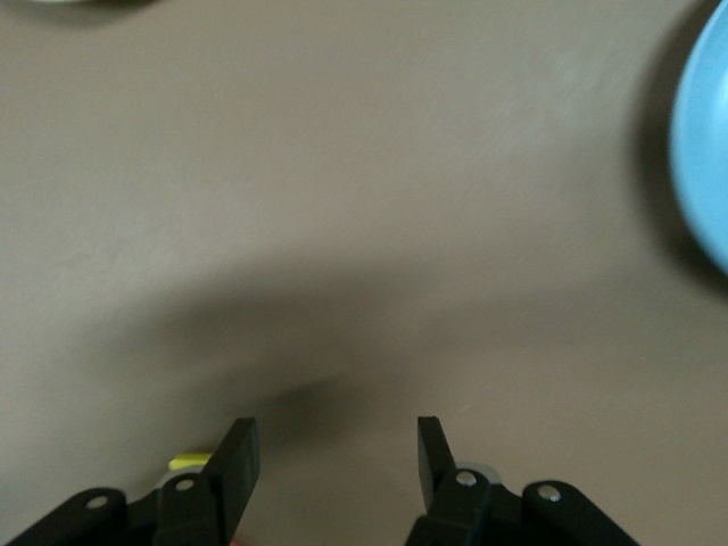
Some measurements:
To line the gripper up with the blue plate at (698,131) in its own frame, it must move 126 millimeters up.
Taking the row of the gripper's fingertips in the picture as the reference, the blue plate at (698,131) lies above it.
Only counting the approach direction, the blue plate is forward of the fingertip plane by 74 millimeters.
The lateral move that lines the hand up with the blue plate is 182 millimeters to the right.
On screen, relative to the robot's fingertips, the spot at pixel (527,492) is lower.
